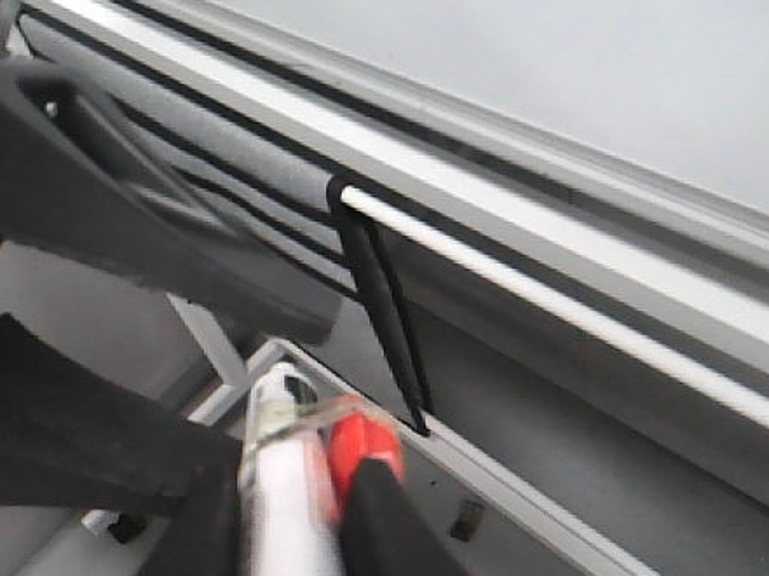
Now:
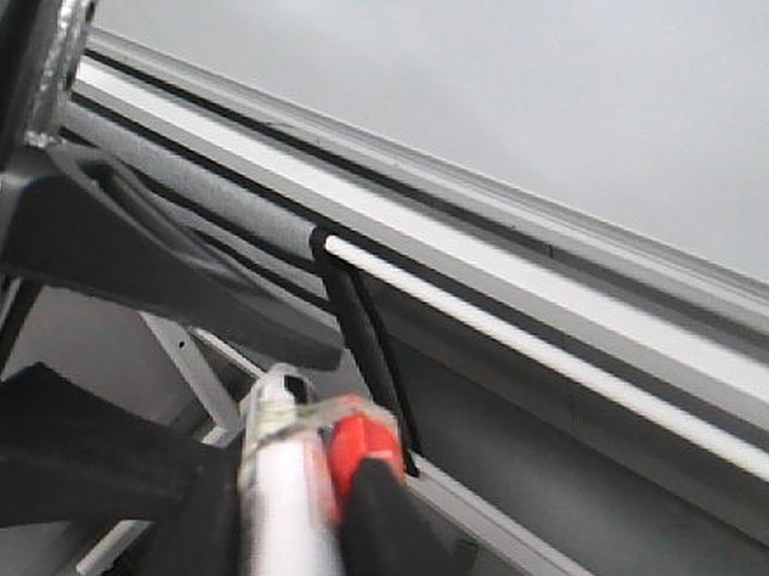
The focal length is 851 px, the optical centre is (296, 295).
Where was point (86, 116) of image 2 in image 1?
[99, 61]
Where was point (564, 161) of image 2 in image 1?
[602, 102]
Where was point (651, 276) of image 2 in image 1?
[689, 226]
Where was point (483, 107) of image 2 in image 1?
[518, 43]
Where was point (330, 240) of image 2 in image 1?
[347, 190]
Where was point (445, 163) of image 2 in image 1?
[473, 105]
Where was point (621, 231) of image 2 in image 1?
[659, 177]
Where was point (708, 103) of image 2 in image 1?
[765, 36]
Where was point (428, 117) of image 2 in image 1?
[457, 56]
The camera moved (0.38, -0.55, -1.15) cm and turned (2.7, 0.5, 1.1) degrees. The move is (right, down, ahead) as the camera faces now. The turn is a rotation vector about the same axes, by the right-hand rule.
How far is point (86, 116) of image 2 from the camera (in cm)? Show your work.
In image 1: (99, 61)
Lens distortion: small
Corrected for the turn = (99, 61) rotated by (-2.7, -0.5, -1.1) degrees = (89, 107)
Disparity in y = 107 − 116 = -9 px, too small to triangulate
Depth by eye ≈ 65.6 cm
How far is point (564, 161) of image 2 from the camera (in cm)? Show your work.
In image 1: (602, 102)
Lens distortion: small
Corrected for the turn = (602, 102) rotated by (-2.7, -0.5, -1.1) degrees = (587, 139)
Disparity in x = 587 − 564 = 23 px
Pixels from centre = 587 − 296 = 291 px
Depth = (focal length × move right − pixels from centre × move ahead) / disparity = (851 × 0.38 − 291 × (-1.15)) / 23 = (323.38 − (-334.65)) / 23 = 658.03 / 23 = 28.6 cm
